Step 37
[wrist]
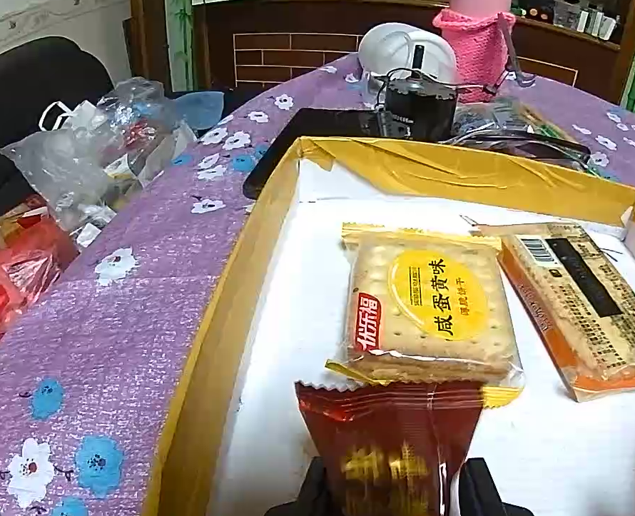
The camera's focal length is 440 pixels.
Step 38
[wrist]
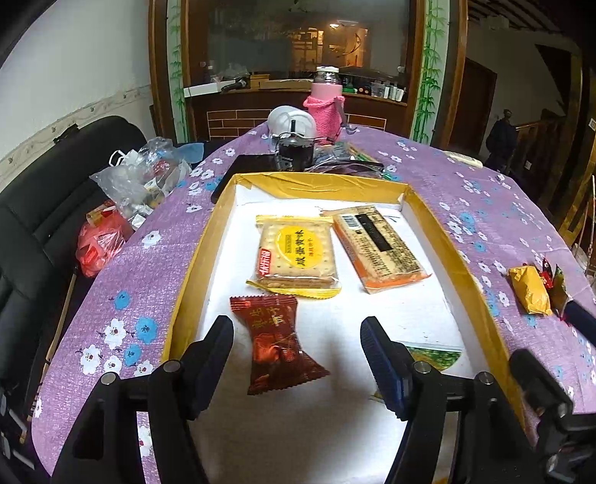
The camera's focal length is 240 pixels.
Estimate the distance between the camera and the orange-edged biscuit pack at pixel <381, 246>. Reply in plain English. 21.8 cm or so.
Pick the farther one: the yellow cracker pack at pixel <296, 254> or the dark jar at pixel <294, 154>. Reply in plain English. The dark jar is farther.
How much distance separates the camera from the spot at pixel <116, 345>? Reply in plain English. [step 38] Close to 13.9 cm.
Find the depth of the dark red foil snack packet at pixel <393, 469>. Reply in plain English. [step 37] 9.3 cm, roughly.
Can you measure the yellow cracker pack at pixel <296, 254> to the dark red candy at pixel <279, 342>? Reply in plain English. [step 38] Approximately 8.9 cm.
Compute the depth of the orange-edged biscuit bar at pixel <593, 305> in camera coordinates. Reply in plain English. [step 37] About 17.3 cm from the camera.
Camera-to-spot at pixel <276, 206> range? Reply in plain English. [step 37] Approximately 22.1 cm.
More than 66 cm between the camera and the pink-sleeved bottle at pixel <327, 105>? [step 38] No
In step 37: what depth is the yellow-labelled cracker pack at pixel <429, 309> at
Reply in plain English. Looks like 17.1 cm.
